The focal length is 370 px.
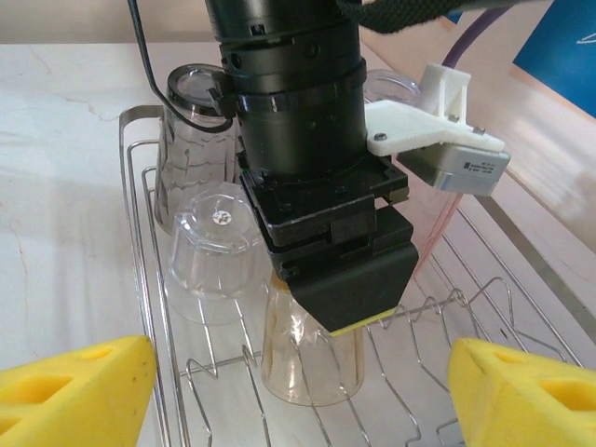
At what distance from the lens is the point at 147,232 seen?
37.1 centimetres

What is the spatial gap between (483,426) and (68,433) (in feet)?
0.266

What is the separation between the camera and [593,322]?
35.5 cm

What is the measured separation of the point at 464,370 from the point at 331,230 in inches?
2.86

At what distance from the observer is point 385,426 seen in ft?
0.974

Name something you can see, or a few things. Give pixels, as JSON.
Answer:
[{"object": "clear cup", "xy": [219, 251]}]

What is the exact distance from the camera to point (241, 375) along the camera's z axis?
0.983ft

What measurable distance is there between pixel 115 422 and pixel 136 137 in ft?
1.445

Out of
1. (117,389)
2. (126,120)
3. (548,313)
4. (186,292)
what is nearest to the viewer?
(117,389)

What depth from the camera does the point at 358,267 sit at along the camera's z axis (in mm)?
159

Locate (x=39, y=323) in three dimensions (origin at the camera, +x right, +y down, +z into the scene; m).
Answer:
(-0.207, 0.081, 0.293)

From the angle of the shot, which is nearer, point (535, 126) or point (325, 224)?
point (325, 224)

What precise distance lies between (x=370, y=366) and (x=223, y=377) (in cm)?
13.0

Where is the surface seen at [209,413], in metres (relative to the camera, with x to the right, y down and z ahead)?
(-0.066, 0.145, 0.277)

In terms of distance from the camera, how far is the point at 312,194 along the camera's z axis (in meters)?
0.150

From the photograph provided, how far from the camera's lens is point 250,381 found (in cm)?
29.8

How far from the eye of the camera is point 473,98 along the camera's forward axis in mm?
615

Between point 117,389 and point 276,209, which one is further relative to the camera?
point 276,209
